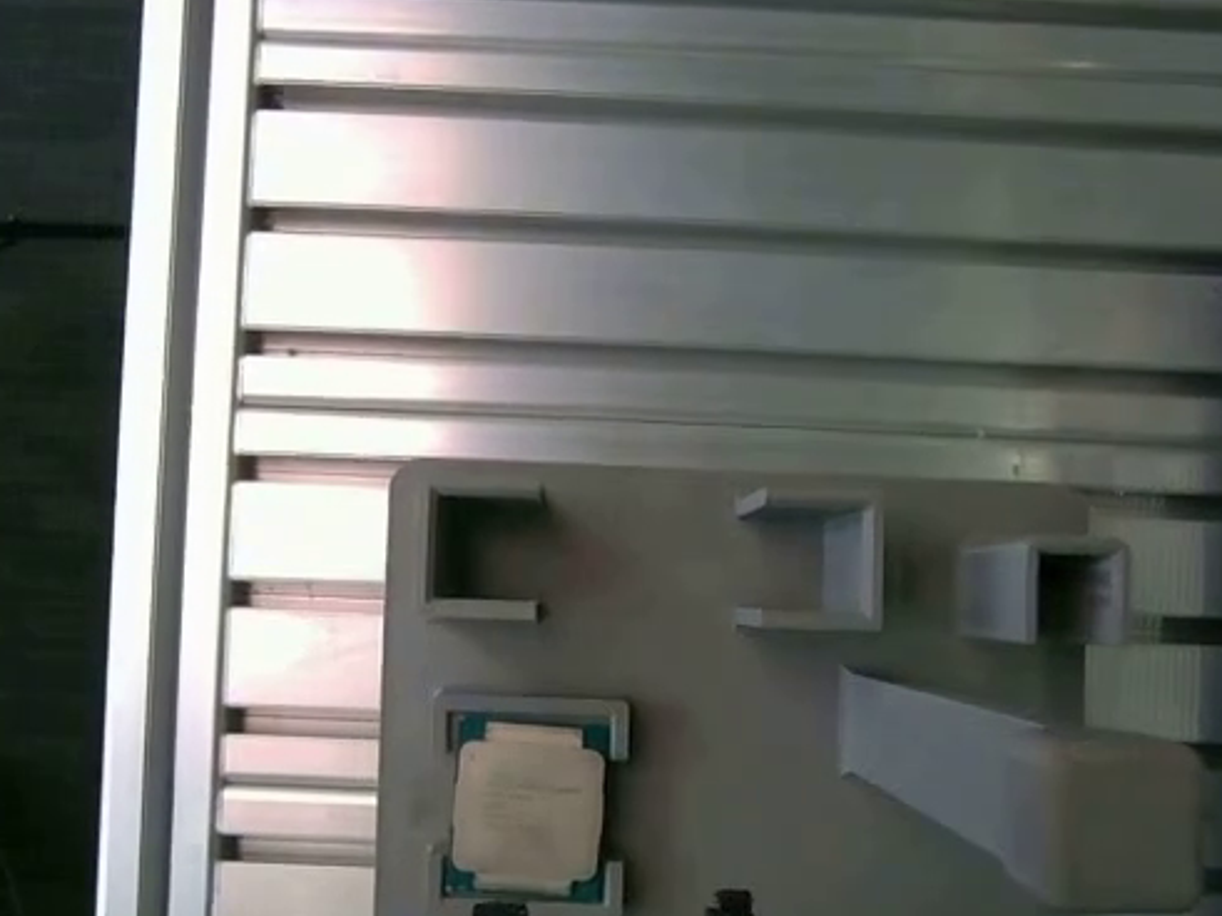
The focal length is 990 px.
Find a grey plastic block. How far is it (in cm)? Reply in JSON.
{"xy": [1091, 817], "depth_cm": 16.5}
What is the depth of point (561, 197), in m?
0.316
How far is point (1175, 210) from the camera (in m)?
0.317
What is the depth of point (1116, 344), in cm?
31.6
